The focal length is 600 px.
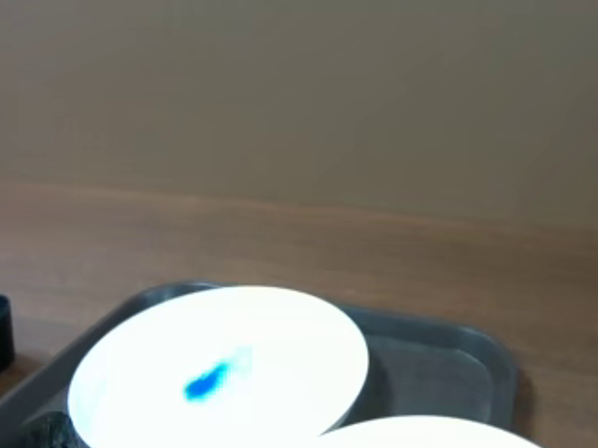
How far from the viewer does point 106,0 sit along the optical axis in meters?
0.655

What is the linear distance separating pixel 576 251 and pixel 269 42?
0.365 meters

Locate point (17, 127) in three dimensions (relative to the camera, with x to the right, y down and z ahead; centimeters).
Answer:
(-34.3, -11.9, 77.0)

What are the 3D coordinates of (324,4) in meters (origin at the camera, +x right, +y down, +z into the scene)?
(0.026, -0.213, 0.576)

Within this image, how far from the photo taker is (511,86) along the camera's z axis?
545mm

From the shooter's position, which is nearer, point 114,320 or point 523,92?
point 114,320

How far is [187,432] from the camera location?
1.166 feet

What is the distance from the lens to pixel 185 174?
0.716 meters

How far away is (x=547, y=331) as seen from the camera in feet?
1.373

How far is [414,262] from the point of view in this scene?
531mm

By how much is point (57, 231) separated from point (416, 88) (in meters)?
0.398

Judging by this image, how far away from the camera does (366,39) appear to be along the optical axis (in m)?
0.575

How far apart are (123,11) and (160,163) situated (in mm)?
171

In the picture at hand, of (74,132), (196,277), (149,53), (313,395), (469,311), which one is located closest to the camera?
(313,395)

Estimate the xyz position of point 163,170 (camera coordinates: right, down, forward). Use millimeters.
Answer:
(-157, -63, 724)

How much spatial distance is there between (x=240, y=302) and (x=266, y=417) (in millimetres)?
112

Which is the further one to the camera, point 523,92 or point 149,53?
point 149,53

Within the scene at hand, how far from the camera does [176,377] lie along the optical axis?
40.3 centimetres

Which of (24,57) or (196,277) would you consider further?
(24,57)

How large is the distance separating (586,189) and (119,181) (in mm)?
536

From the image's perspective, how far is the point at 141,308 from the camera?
19.09 inches

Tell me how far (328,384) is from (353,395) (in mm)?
28

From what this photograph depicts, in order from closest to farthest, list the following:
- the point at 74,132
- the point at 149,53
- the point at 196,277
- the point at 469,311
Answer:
the point at 469,311 → the point at 196,277 → the point at 149,53 → the point at 74,132
